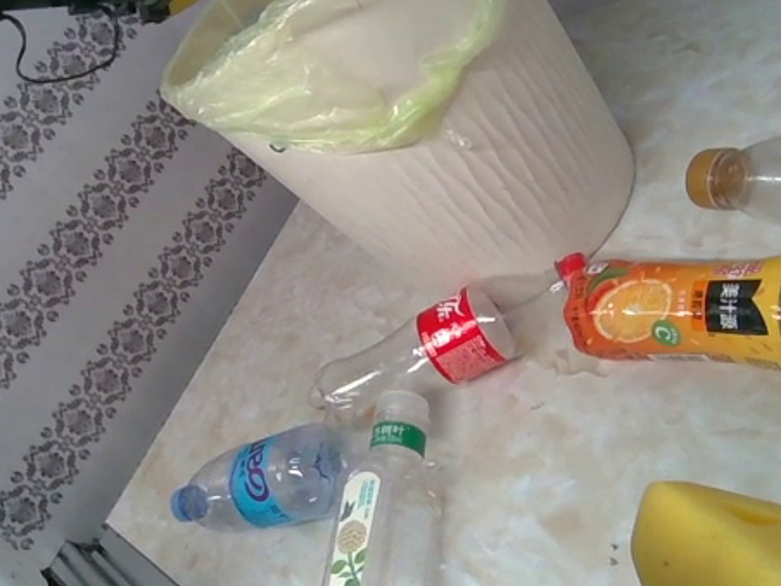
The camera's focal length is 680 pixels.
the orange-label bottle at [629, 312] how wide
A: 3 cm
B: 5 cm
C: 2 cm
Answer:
B
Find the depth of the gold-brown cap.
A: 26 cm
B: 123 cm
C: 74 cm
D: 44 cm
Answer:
D
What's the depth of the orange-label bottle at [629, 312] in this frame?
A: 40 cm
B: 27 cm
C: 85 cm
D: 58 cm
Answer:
A
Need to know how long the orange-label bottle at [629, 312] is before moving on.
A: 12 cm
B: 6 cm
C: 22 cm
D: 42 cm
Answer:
A
